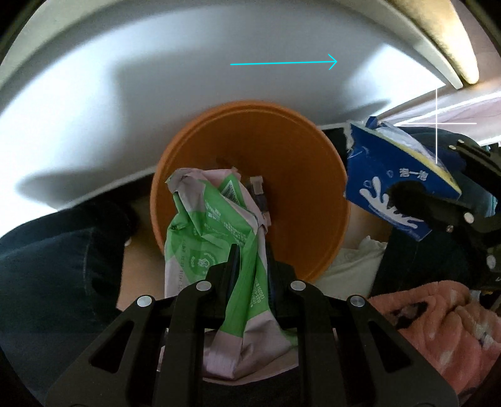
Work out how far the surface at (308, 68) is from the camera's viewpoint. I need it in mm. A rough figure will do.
approximately 165 mm
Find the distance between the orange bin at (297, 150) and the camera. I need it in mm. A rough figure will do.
approximately 281 mm
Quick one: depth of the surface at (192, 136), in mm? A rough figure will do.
approximately 195 mm
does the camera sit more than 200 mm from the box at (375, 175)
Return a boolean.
false
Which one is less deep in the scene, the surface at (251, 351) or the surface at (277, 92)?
the surface at (251, 351)
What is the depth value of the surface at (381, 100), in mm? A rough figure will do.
approximately 294 mm
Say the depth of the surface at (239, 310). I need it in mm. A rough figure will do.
approximately 70 mm
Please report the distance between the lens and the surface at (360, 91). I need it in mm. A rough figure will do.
approximately 247 mm
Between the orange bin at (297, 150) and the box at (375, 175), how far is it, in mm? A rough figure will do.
approximately 196 mm
